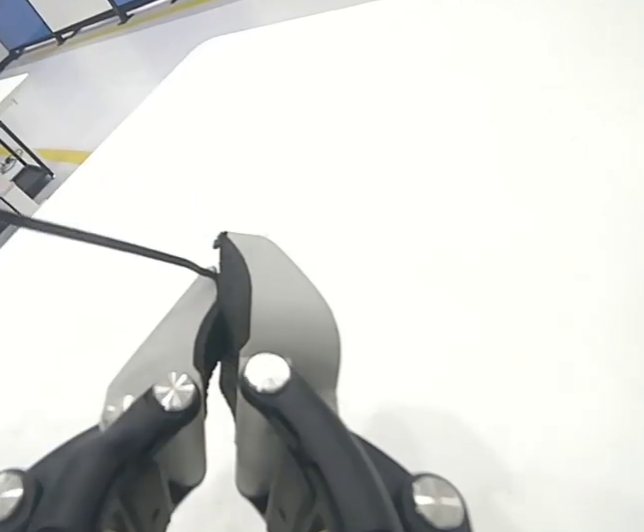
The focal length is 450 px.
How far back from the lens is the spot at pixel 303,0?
approximately 213.4 cm
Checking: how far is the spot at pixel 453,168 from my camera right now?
approximately 28.0 cm
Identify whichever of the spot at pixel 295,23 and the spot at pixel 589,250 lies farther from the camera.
the spot at pixel 295,23
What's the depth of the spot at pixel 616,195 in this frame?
approximately 23.2 cm
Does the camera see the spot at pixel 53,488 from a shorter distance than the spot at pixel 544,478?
yes
